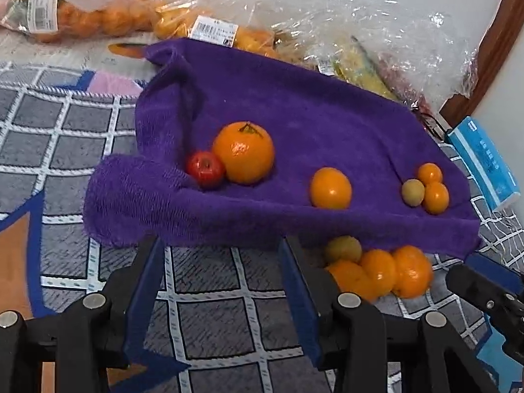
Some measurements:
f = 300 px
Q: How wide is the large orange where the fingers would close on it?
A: About 3.7 cm
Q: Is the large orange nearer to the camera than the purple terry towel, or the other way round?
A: The large orange
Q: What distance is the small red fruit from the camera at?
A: About 18.6 cm
